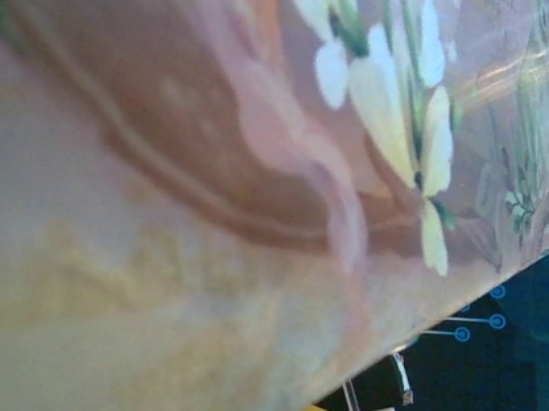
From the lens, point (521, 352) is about 62.8 centimetres away.
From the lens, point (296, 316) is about 6.4 centimetres away.
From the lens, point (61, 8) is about 4.1 centimetres away.
